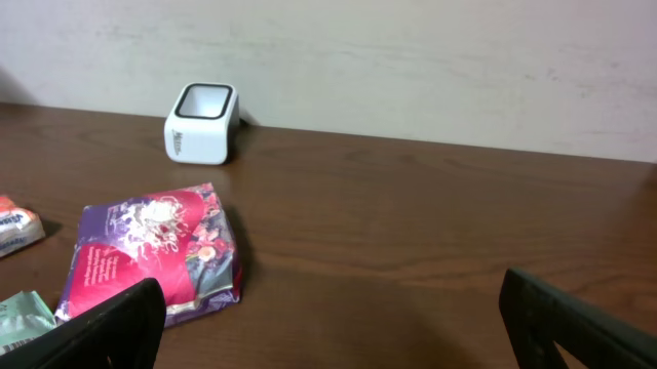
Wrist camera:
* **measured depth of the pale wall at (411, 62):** 55 cm
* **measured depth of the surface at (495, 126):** 59 cm
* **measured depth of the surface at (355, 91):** 58 cm
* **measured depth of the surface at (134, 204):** 29 cm
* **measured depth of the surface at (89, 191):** 41 cm
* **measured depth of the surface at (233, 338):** 26 cm
